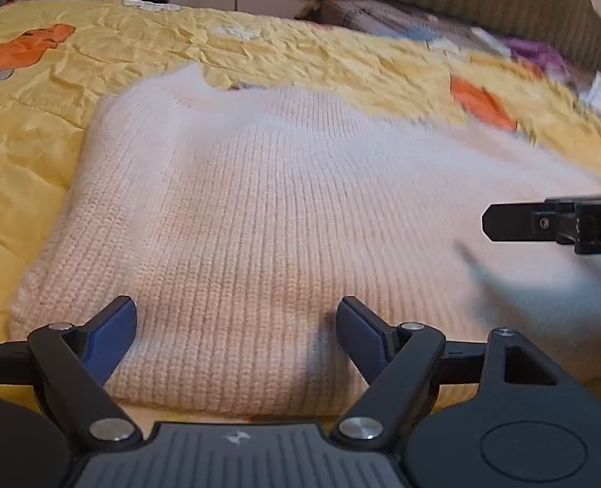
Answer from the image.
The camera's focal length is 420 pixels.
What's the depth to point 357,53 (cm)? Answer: The z-distance from the camera to point 357,53 is 53 cm.
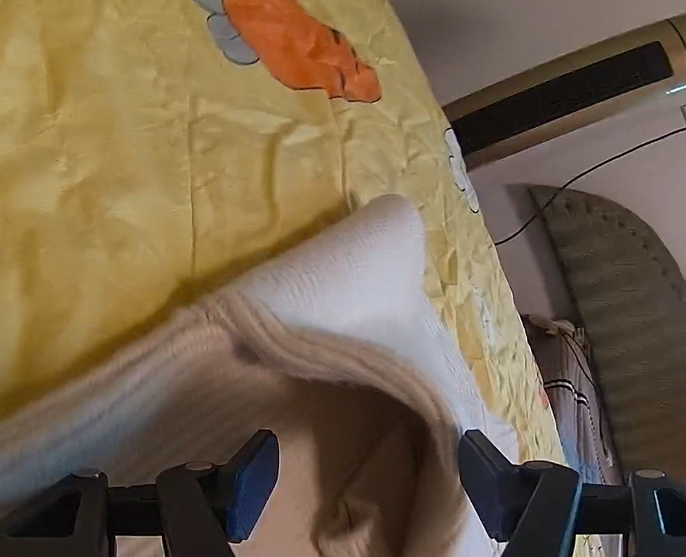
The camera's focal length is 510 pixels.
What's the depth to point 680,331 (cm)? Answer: The z-distance from the camera to point 680,331 is 114 cm.
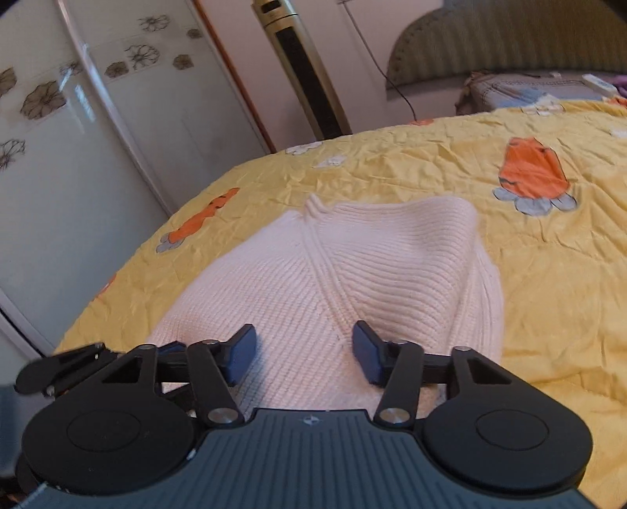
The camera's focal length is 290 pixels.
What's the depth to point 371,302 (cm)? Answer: The z-distance from the camera to point 371,302 is 14 cm.
